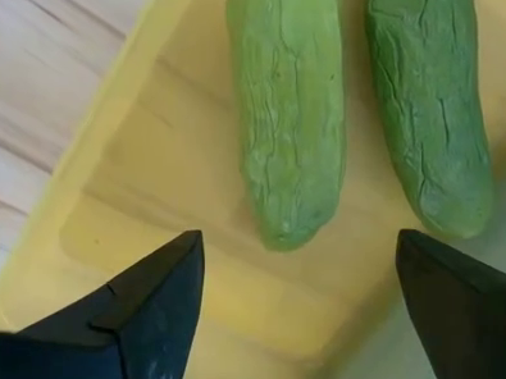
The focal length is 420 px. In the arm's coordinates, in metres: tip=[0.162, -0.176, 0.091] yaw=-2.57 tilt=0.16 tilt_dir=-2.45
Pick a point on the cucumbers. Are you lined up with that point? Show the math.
Cucumbers: pixel (290, 127)
Going straight down, the gripper lands at: (265, 173)
Error right in the image ~ 0.010 m
Error up in the image ~ 0.019 m
Image right, in the arm's axes = (cos(yaw), sin(yaw)) = (cos(-2.57), sin(-2.57)) = (-0.841, -0.541)
Image up, in the arm's axes = (-sin(yaw), cos(yaw)) = (0.541, -0.841)
Move = error right * image right + error up * image up = 0.010 * (-0.841, -0.541) + 0.019 * (0.541, -0.841) = (0.002, -0.021) m
New position = tip + move = (0.162, -0.176) + (0.002, -0.021) = (0.164, -0.197) m
Distance to move = sqrt(0.002**2 + (-0.021)**2) = 0.021 m
Lined up (within 0.02 m)? 0.021 >= 0.02, so no
